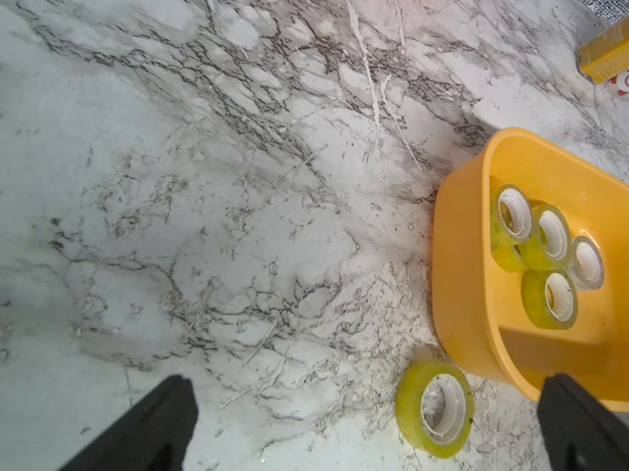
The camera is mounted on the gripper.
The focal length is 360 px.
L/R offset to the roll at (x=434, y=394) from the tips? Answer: Right: 4.6 centimetres.
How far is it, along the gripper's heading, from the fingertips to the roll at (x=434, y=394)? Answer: Approximately 8.5 centimetres.
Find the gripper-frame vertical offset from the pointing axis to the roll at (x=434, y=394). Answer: Down: 12.3 centimetres.
